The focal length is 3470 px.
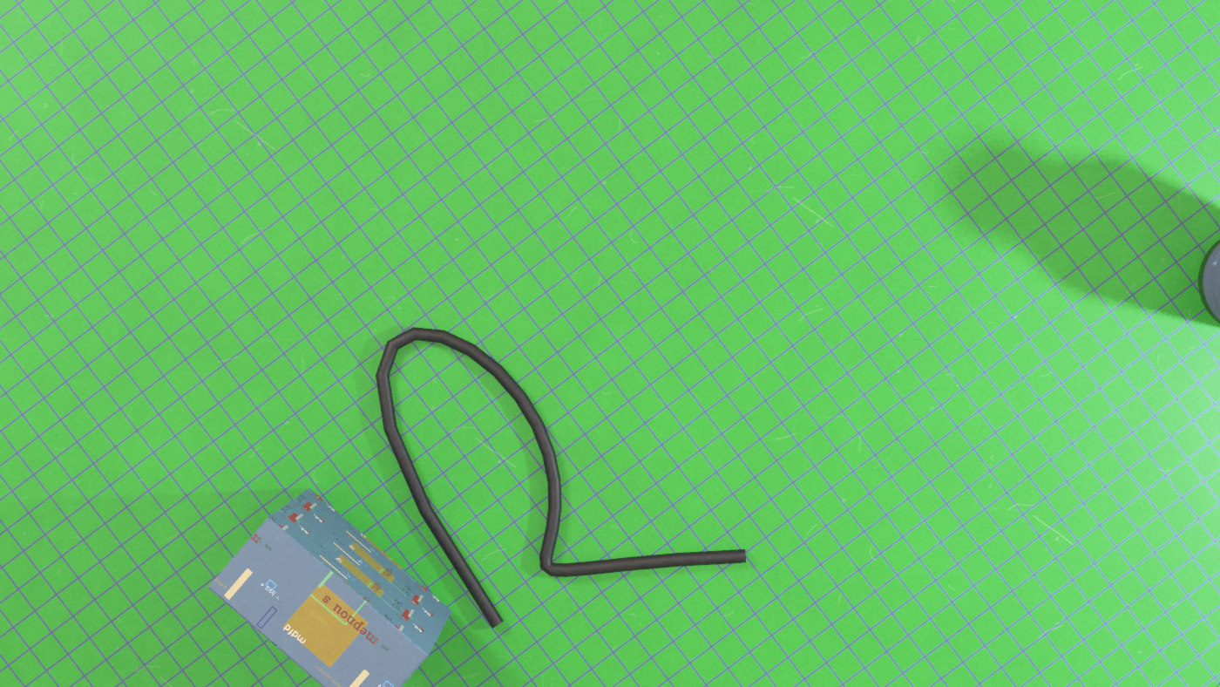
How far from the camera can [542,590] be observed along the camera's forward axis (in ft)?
5.38

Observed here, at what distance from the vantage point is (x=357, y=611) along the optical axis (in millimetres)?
1458

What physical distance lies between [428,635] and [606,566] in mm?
146

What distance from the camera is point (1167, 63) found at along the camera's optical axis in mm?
1629

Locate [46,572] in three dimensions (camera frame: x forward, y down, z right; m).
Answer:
(1.640, 0.108, -0.266)

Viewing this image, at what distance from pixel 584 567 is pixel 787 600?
9.7 centimetres

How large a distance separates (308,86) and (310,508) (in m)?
0.20

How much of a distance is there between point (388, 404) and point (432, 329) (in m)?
0.04

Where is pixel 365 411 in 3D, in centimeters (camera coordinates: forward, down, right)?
(163.7, 3.2, -11.5)

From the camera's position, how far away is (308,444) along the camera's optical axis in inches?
64.46

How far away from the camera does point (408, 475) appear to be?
163.1cm

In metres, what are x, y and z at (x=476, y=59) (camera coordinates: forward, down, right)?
(1.632, -0.133, -0.063)

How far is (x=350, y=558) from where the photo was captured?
1.53 metres

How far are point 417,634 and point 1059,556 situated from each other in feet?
1.08

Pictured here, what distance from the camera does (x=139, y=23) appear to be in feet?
5.36

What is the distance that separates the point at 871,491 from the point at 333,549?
272 mm

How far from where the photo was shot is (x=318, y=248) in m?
1.64

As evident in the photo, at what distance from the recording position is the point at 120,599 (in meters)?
1.64
